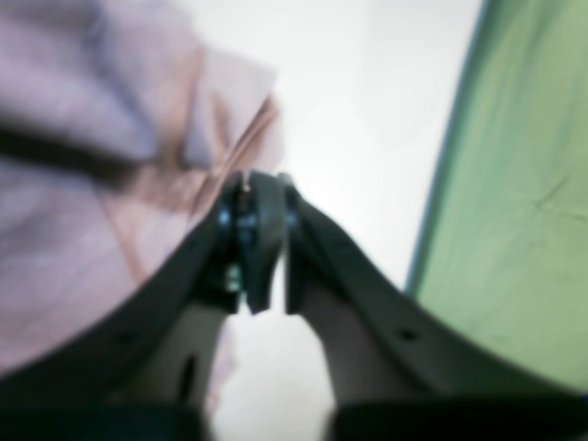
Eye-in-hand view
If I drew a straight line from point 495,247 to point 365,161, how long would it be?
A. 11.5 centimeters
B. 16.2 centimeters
B

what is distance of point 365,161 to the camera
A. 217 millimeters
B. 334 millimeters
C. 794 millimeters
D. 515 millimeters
A

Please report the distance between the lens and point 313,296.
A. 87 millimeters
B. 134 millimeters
A

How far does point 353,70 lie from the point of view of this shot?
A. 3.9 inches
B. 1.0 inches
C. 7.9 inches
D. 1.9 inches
C

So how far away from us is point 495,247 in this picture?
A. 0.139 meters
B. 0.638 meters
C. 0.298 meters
C

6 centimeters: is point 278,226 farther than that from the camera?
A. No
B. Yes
B

